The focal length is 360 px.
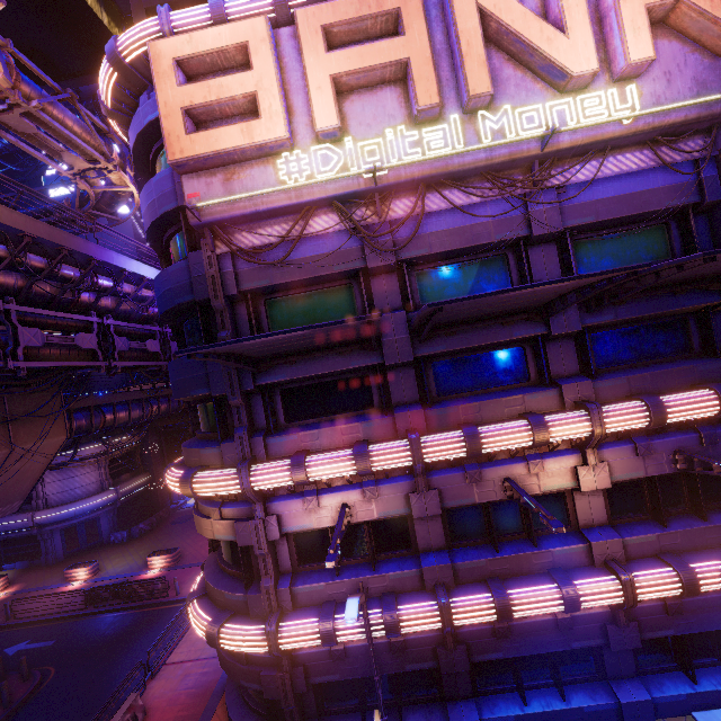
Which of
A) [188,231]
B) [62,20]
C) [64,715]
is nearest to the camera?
[188,231]

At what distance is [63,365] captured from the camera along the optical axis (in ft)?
50.5

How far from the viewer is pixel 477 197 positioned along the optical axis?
35.0 ft

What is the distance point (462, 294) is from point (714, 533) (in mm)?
10130

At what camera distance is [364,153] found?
1006 cm

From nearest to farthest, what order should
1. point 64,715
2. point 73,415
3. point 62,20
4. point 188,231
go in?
point 188,231
point 64,715
point 73,415
point 62,20

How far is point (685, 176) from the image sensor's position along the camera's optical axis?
10617 mm

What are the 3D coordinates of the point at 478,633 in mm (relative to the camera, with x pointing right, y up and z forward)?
(3549, -8235, 10867)

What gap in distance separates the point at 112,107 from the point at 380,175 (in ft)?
34.8

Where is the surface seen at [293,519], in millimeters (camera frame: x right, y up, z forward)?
(-2083, -4954, 11203)

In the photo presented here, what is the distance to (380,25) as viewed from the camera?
31.9 ft

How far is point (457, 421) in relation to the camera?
35.9 ft

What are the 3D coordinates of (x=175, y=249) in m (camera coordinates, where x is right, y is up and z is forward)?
(-6.61, 3.96, 12.87)

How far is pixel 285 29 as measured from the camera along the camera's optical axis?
1020 cm

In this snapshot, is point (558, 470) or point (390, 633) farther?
point (558, 470)

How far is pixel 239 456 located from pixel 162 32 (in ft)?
42.0

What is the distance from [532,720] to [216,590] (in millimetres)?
10435

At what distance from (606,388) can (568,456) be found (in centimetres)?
234

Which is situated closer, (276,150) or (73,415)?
(276,150)

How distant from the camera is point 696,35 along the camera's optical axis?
9.43 meters

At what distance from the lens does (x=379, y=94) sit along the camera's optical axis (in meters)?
10.0

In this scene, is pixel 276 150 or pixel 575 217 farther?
pixel 575 217

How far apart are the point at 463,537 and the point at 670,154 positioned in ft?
42.6
